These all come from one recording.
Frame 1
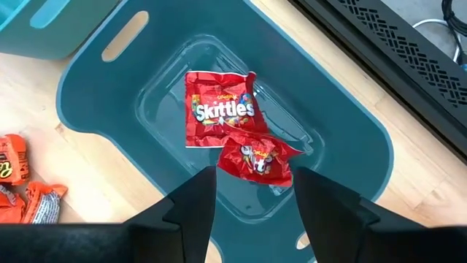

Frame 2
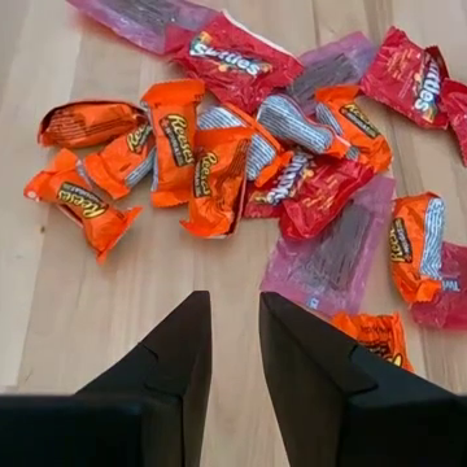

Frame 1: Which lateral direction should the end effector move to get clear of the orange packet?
right
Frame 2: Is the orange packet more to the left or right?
left
